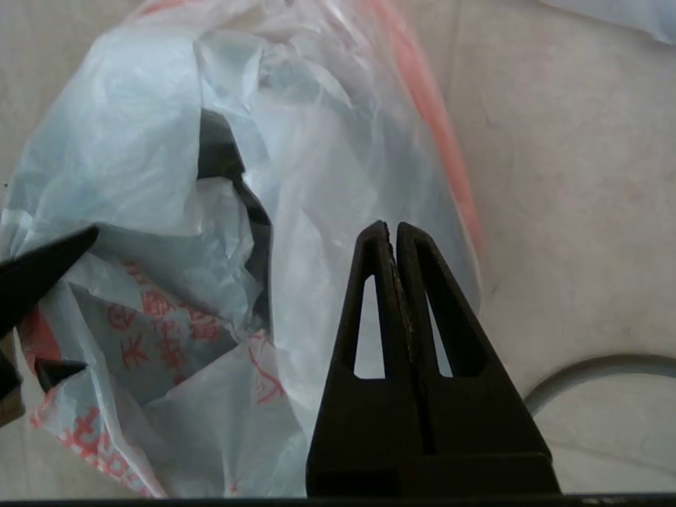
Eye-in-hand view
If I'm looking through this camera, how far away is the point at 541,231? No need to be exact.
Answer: ~42 centimeters
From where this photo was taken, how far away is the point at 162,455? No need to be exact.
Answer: ~25 centimeters
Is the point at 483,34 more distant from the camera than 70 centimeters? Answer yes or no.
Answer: No
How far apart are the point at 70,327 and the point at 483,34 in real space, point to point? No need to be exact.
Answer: ~39 centimeters
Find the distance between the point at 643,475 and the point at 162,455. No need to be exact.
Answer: ~46 centimeters
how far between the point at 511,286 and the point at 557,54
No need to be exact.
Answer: ~21 centimeters
